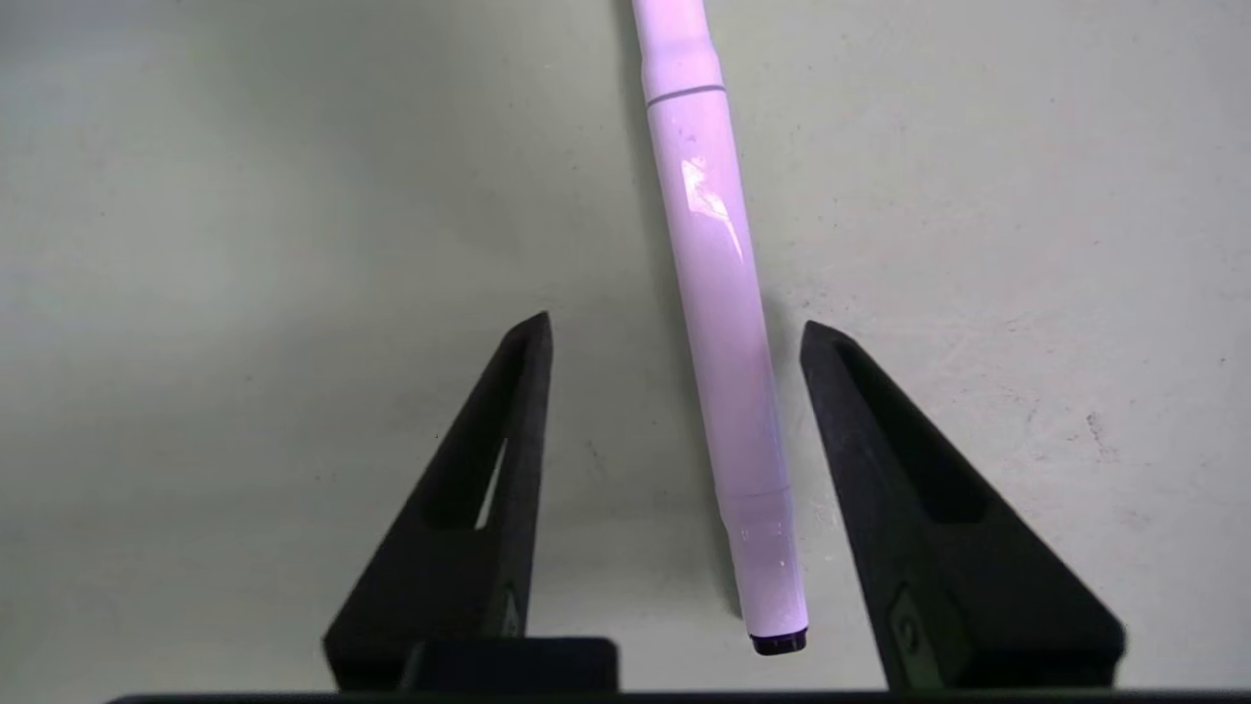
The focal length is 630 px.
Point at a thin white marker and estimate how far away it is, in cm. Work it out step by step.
Location: (729, 323)
Endpoints: (687, 330), (763, 317)
Size in pixels = sqrt((763 - 687)**2 + (330 - 317)**2) = 77 px
Actual size ~ 1.6 cm
Distance = focal length * actual size / size in pixels = 630 * 1.6 / 77 = 13.1 cm
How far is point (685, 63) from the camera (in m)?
0.120
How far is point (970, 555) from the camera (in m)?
0.077
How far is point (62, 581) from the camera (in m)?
0.148
